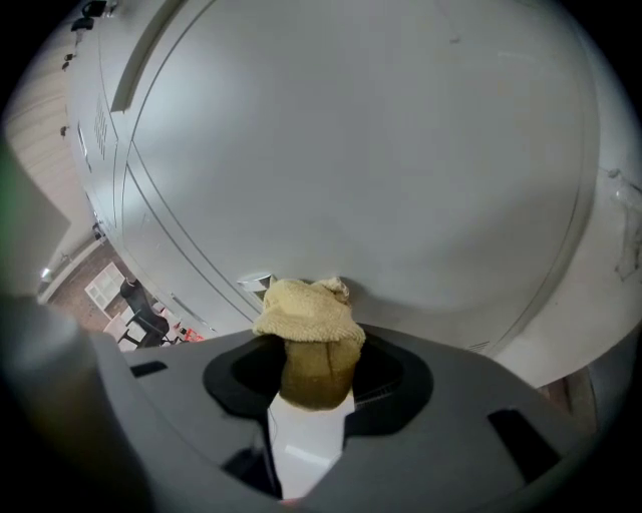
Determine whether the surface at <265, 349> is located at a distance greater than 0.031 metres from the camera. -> Yes.
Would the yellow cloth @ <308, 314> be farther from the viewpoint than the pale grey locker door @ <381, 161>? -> Yes.
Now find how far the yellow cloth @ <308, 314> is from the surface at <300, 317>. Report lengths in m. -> approx 0.005 metres
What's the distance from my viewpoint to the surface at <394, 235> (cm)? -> It's about 6.6 centimetres away.
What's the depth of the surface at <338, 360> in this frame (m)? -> Estimated at 0.071 metres.
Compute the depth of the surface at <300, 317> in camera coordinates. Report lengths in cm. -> That's 7.8 centimetres.
